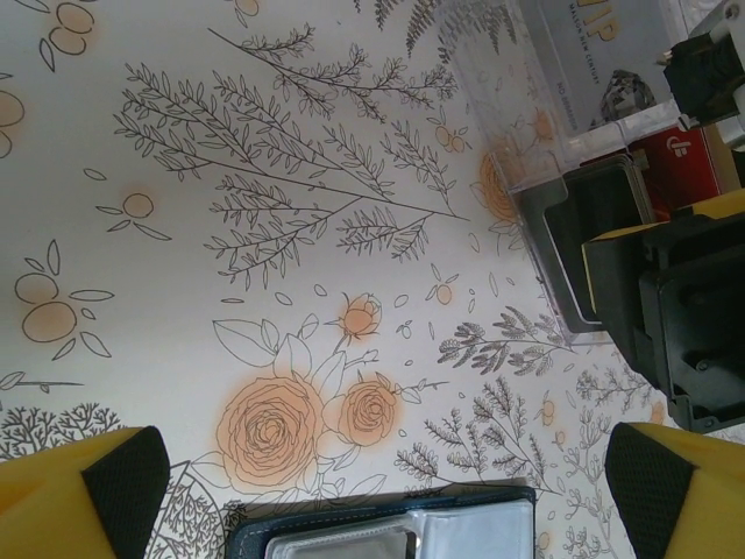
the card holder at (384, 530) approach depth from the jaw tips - 4.4 centimeters.
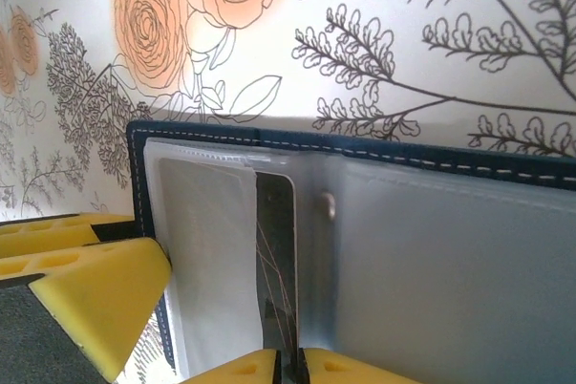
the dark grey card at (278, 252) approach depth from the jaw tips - 0.9 centimeters.
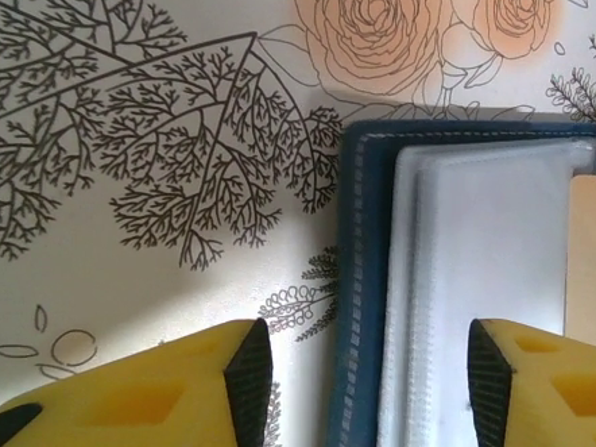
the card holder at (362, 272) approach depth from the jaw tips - 2.3 centimeters.
